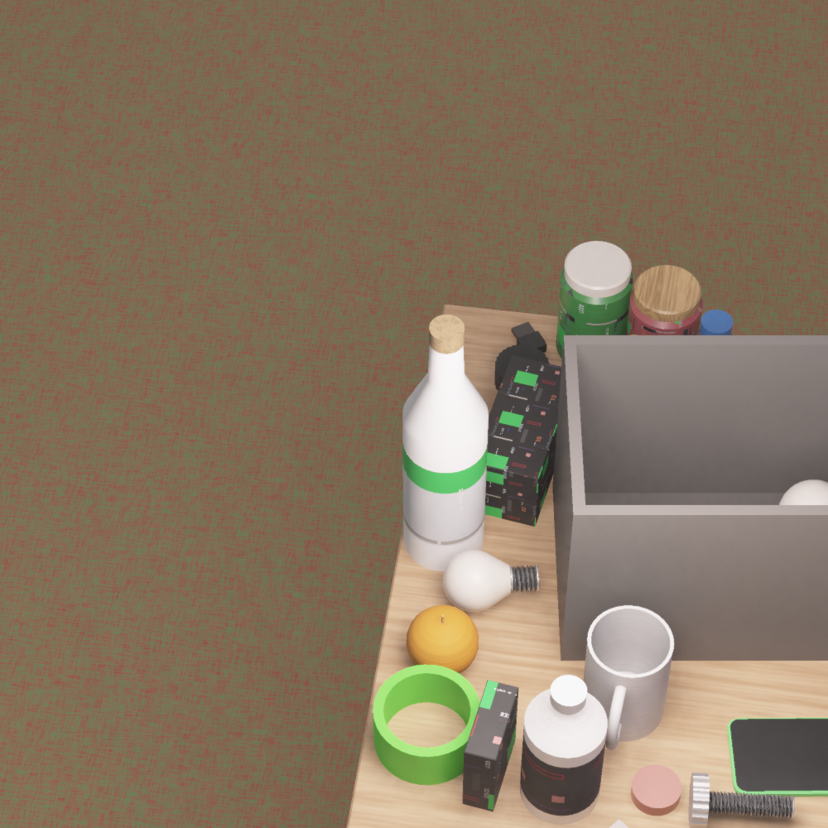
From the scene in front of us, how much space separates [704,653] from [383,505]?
133.4 centimetres

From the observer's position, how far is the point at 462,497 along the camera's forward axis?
2.08 m

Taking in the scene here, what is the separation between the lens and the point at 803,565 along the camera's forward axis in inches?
78.20

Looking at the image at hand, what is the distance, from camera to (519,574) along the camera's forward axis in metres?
2.11

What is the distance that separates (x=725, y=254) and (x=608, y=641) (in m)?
1.75

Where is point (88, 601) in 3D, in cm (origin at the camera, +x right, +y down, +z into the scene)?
(-46.2, 26.6, 328.0)

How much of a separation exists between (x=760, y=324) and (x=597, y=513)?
173.8 cm

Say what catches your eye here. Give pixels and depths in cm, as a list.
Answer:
- plug [529,336]: 233.4 cm
- mug [630,653]: 206.6 cm

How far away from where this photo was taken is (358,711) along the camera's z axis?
3.16m

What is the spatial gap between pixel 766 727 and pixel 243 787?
1194 millimetres

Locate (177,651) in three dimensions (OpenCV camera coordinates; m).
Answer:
(-0.330, 0.331, 3.226)

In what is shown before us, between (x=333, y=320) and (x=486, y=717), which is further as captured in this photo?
(x=333, y=320)

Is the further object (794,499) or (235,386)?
(235,386)

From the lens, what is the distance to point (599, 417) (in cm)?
213.1

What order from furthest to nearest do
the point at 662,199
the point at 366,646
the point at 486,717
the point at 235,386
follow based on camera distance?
1. the point at 662,199
2. the point at 235,386
3. the point at 366,646
4. the point at 486,717

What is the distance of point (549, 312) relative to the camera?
11.905 feet

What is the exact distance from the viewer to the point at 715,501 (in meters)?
2.21

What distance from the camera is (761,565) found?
6.520 feet
